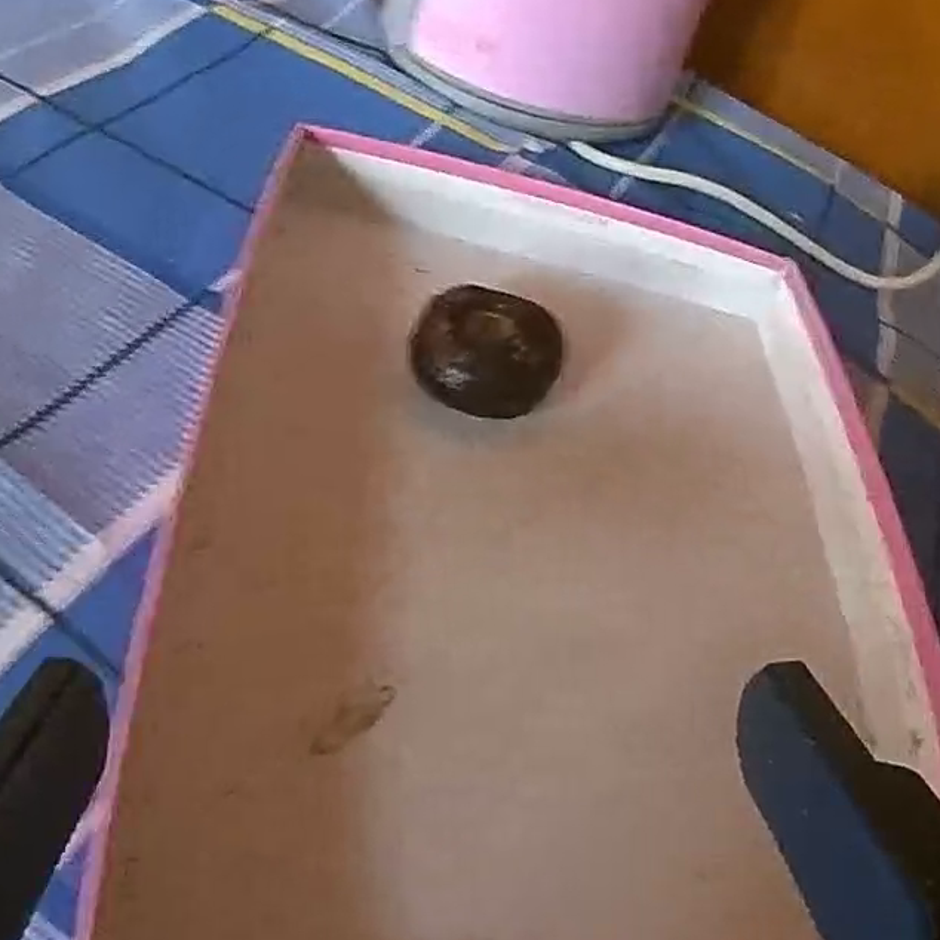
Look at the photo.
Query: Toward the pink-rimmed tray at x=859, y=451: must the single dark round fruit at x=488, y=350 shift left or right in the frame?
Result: right
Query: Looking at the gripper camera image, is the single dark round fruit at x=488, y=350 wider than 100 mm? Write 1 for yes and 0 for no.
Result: 0
